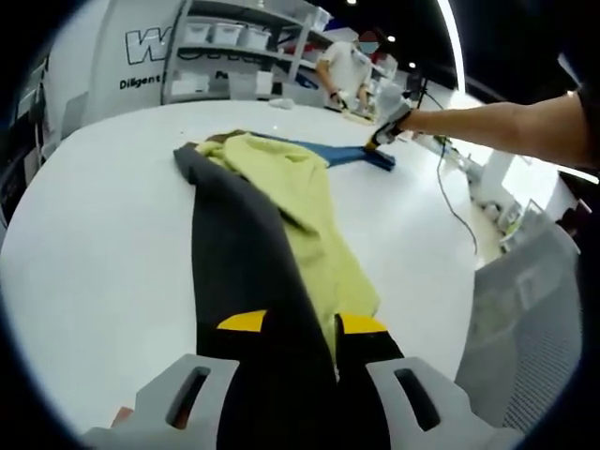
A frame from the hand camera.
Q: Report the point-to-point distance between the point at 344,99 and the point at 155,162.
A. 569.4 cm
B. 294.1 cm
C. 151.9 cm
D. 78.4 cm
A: C. 151.9 cm
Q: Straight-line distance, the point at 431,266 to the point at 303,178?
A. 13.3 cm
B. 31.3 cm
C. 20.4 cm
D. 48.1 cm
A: C. 20.4 cm
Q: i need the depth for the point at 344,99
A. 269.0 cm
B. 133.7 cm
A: B. 133.7 cm
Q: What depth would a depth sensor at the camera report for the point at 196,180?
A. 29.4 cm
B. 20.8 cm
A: B. 20.8 cm
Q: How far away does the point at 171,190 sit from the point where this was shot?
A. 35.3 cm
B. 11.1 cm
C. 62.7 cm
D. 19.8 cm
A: D. 19.8 cm
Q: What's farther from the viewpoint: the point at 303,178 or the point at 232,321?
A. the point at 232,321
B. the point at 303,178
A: B. the point at 303,178
